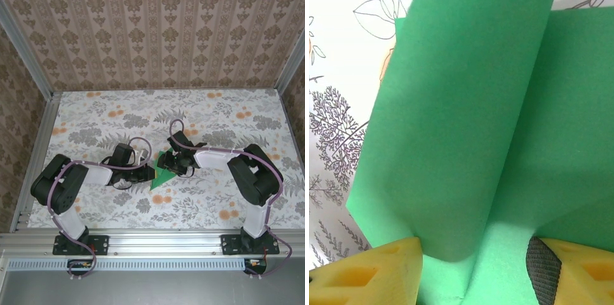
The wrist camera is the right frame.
### Aligning with the paper at (457,127). Lateral correction? Vertical correction?
A) 0.01 m left / 0.05 m up
B) 0.01 m left / 0.05 m down
A

